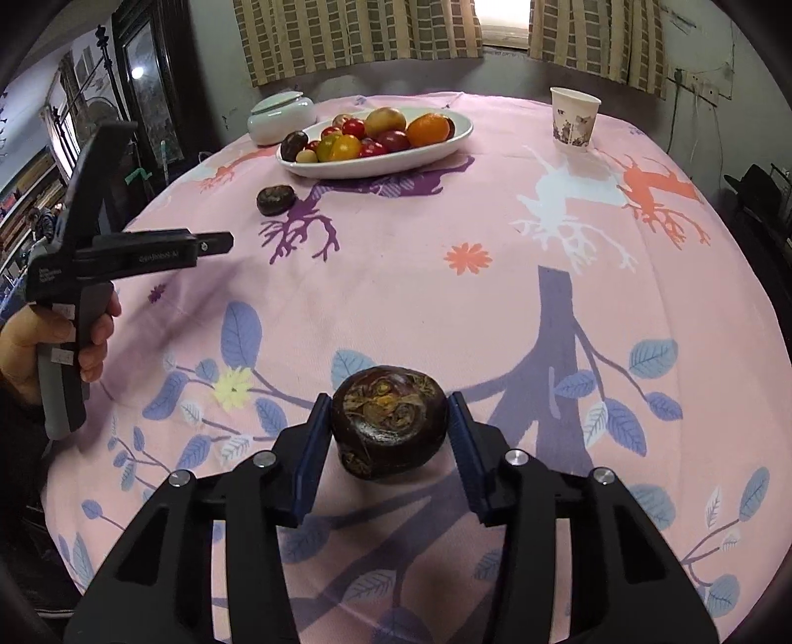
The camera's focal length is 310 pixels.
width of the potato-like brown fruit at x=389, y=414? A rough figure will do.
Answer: 2 in
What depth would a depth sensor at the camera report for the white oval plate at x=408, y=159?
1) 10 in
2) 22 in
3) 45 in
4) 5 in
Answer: 1
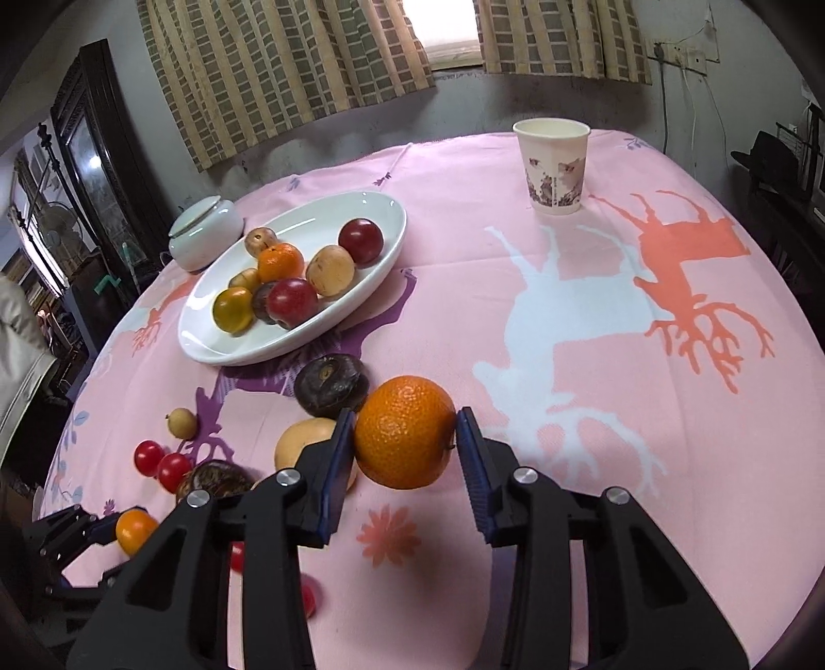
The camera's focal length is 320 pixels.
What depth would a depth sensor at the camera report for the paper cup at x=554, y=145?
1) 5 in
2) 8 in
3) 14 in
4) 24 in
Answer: 2
